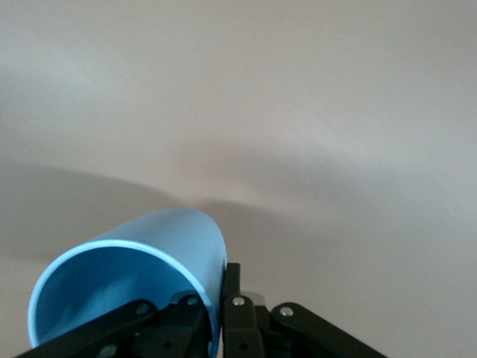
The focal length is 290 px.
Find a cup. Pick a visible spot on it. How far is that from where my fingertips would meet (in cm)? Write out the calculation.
Where the fingertips would meet: pixel (222, 291), depth ≈ 16.4 cm
Cup: pixel (161, 257), depth ≈ 11.9 cm
Forward = object depth − fingertip depth = 11.9 − 16.4 = -4.5 cm
Right of the fingertips ≈ -2.3 cm
Down from the fingertips ≈ -3.1 cm
Straight-line distance = √(forward² + right² + down²) = √((-4.5)² + (-2.3)² + (-3.1)²) = 5.9 cm
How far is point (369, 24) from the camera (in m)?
0.25
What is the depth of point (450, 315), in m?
0.32
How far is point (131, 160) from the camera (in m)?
0.24
